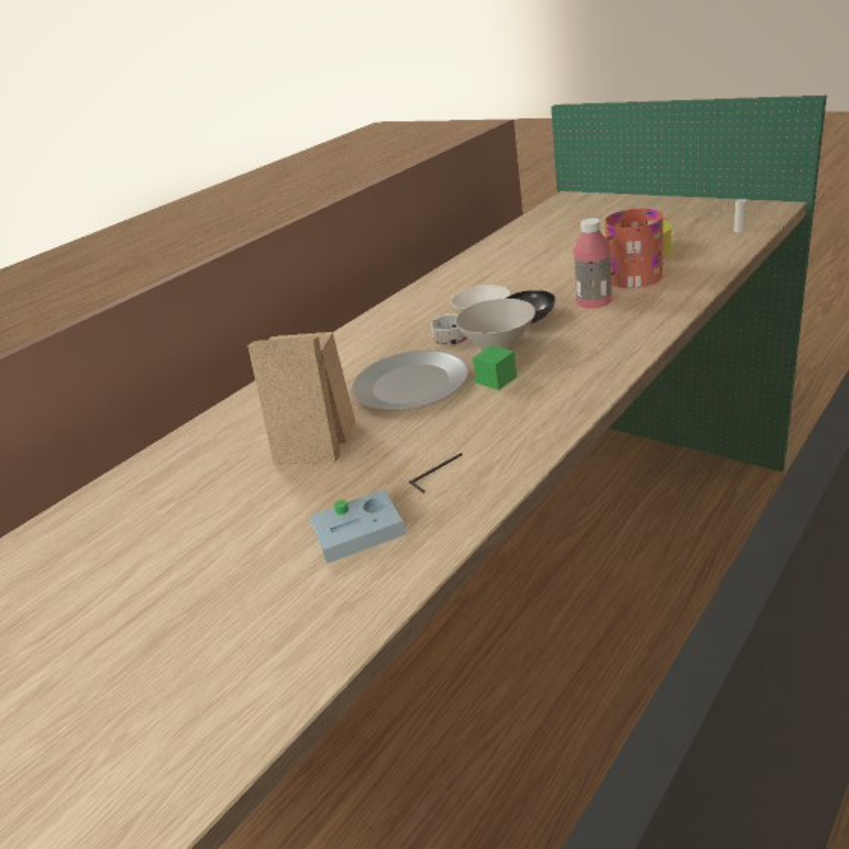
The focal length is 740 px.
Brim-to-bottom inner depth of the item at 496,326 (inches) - 2.2 inches
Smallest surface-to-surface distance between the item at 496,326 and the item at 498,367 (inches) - 0.6 inches
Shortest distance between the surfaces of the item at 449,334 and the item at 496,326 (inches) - 0.7 inches
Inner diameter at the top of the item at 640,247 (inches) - 3.7 inches
